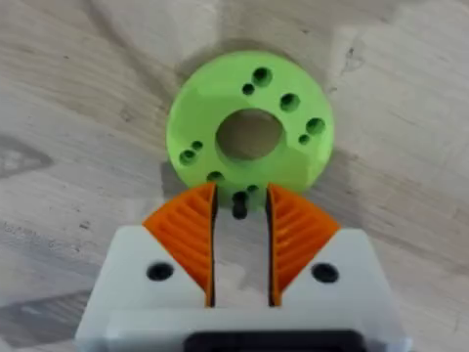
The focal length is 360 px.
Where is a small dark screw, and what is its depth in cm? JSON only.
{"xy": [239, 203], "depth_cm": 21.2}
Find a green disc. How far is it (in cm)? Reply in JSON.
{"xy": [250, 134], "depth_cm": 20.7}
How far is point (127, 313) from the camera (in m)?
0.099
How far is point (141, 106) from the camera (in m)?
0.199
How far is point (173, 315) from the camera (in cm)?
9.7
